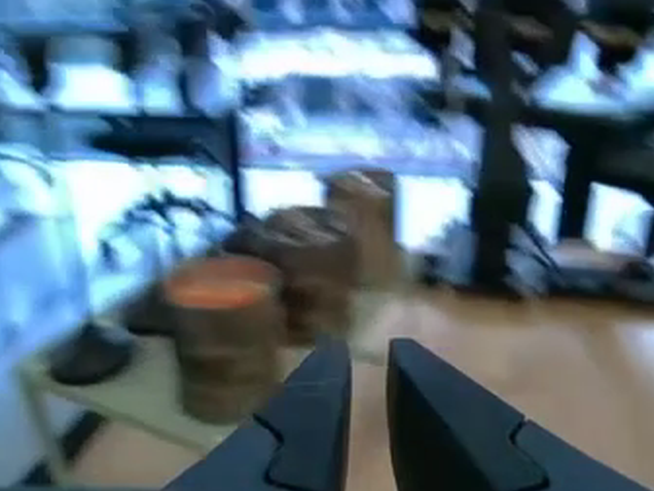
From the camera, how far is point 512,365?
Options: 117.3 cm | 69.1 cm

69.1 cm

How far off is point 109,433 from point 512,365?
Options: 42.5 cm | 24.3 cm

42.5 cm

Compute the norm of the vector from point 563,421 to point 614,30.
Options: 18.6 cm | 67.3 cm | 35.4 cm

35.4 cm

Is point 109,433 at a shallower depth than point 164,129?
Options: Yes | No

Yes

What distance is point 614,30 from the camera at?
Options: 50.4 cm | 101.1 cm | 25.1 cm

50.4 cm

